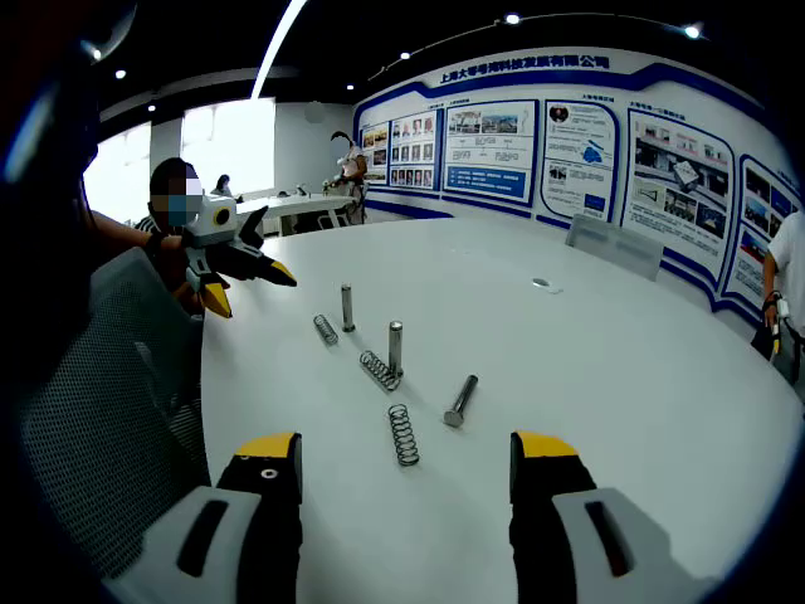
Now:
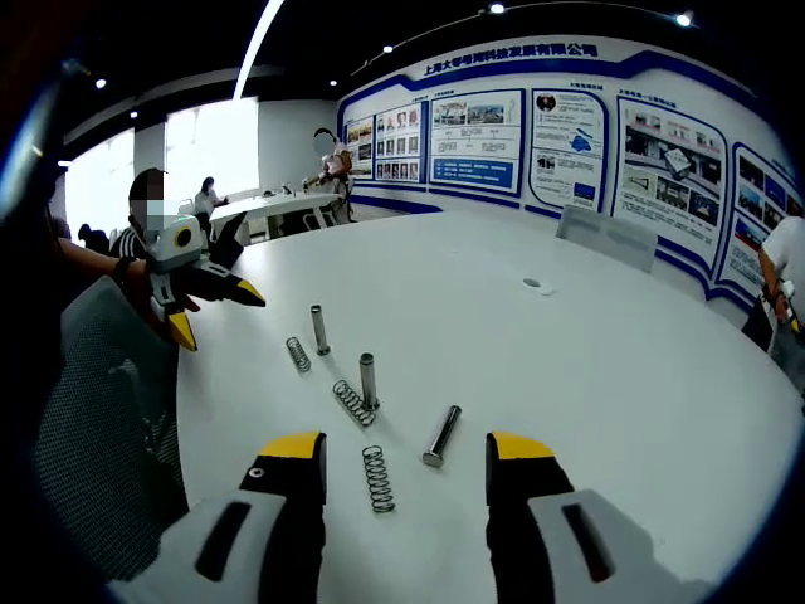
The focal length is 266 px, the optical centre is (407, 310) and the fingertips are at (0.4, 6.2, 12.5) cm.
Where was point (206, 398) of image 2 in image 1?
[232, 365]
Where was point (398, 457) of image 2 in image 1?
[421, 417]
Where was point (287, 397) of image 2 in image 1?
[315, 365]
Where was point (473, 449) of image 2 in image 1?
[490, 420]
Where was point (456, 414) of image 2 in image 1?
[473, 383]
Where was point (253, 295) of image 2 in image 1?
[286, 275]
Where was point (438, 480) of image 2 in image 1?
[458, 438]
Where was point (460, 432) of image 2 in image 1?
[478, 399]
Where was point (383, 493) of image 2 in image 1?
[407, 448]
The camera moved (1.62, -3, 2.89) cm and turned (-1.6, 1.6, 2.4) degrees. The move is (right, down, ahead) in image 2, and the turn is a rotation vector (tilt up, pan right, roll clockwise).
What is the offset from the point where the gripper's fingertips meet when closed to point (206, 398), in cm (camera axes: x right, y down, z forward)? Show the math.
In image 1: (232, 365)
Lens distortion: too large to triangulate
Depth ~ 21.1 cm
Right of the camera ~ -21.3 cm
Down from the camera ~ 9.3 cm
From the fingertips = (right, down, depth) - fingertips = (-21.3, 9.3, 21.1) - (0.4, 6.2, 12.5) = (-21.7, 3.1, 8.6) cm
Is that point where the fingertips would close? no
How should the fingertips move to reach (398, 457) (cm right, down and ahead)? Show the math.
In image 1: (421, 417)
Lens distortion: too large to triangulate
Depth ~ 18.4 cm
Right of the camera ~ -0.7 cm
Down from the camera ~ 11.4 cm
From the fingertips = (right, down, depth) - fingertips = (-0.7, 11.4, 18.4) - (0.4, 6.2, 12.5) = (-1.1, 5.2, 5.9) cm
Is that point where the fingertips would close? no
